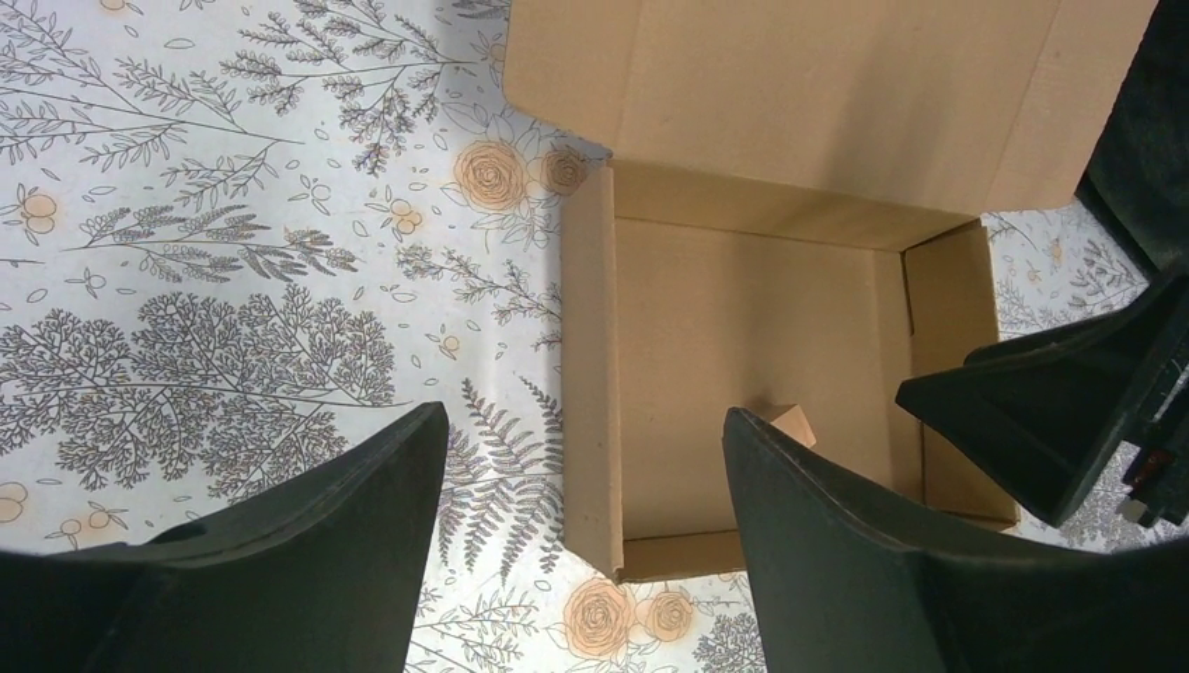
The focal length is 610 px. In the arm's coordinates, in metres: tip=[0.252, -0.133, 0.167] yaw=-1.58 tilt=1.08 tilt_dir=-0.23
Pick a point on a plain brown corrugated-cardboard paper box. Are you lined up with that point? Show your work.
Plain brown corrugated-cardboard paper box: at (819, 126)
Going straight down, the gripper lands at: (469, 430)
Offset right in the image ≈ 0.161 m
Offset up in the image ≈ 0.154 m
Image right, in the arm's axes = (cos(yaw), sin(yaw)) = (cos(-1.58), sin(-1.58)) = (-0.009, -1.000)
Image up, in the arm's axes = (-sin(yaw), cos(yaw)) = (1.000, -0.009)
Move = offset right × image right + offset up × image up = 0.161 × (-0.009, -1.000) + 0.154 × (1.000, -0.009) = (0.153, -0.162) m
Target = tip + move = (0.252, -0.133) + (0.153, -0.162) = (0.405, -0.295) m
Length of the move = √(0.153² + (-0.162)²) = 0.223 m
Lined up (within 0.02 m)? 0.223 ≥ 0.02, so no
